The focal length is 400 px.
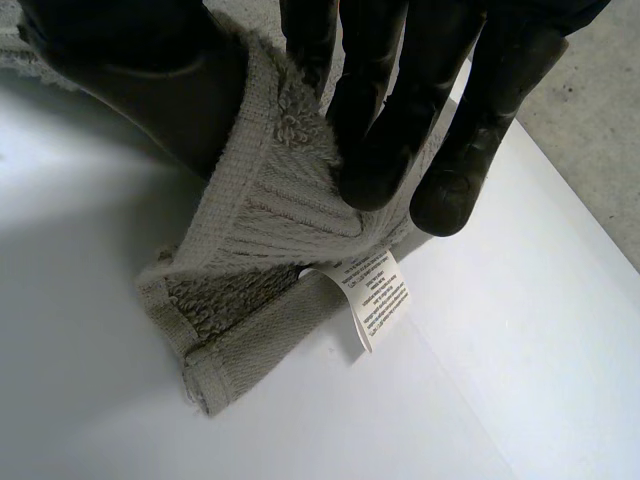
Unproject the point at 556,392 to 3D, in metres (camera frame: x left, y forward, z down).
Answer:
(-0.144, 0.235, 0.094)

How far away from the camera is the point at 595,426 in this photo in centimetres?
24.0

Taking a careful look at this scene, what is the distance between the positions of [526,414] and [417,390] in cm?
8.1

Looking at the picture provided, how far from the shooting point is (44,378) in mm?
98

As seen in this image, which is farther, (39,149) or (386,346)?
(386,346)

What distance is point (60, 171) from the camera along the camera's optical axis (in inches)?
4.91

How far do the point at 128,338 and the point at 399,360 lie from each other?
0.11 m

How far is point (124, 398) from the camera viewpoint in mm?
105

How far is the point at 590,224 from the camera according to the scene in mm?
540

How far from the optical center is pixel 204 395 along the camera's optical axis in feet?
0.37

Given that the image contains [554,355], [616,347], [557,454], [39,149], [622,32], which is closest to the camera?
[39,149]

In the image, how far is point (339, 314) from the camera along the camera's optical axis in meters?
0.16

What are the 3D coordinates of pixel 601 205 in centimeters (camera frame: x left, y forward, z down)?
(-42.3, 57.9, -4.6)

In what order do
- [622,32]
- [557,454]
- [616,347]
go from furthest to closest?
1. [622,32]
2. [616,347]
3. [557,454]

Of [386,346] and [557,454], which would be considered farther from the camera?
[557,454]

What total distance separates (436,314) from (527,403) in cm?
7.2

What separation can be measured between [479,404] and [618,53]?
0.57 metres

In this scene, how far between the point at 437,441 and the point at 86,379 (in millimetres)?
131

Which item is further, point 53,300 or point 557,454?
point 557,454

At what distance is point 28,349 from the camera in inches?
3.89

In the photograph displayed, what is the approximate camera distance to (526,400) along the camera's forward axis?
0.692ft

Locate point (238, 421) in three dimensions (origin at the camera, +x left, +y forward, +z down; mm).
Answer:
(23, 118, 55)

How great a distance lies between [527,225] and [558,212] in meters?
0.14
